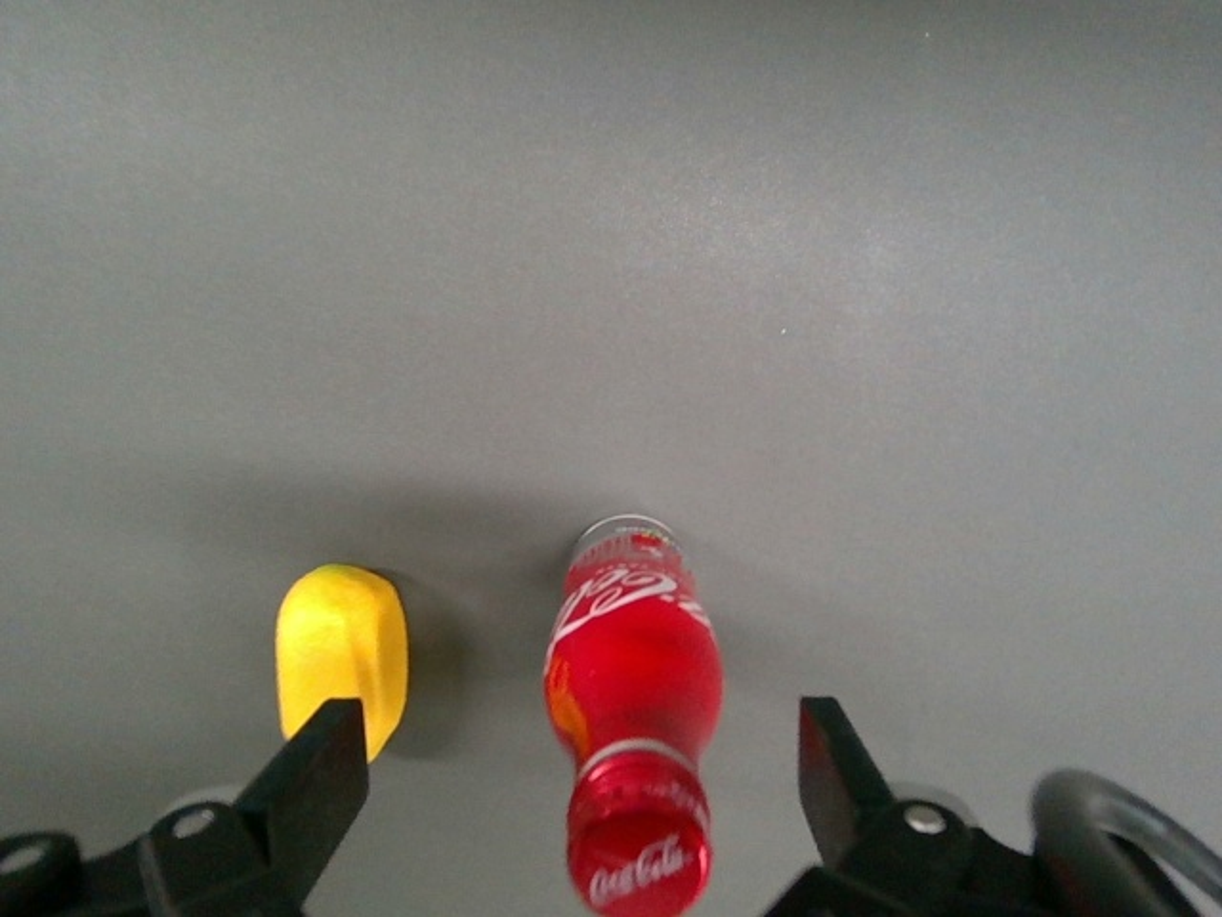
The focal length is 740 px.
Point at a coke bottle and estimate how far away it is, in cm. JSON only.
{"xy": [636, 709], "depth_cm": 15.9}
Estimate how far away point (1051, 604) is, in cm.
31.6
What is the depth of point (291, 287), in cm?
29.2
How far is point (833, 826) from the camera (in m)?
0.112
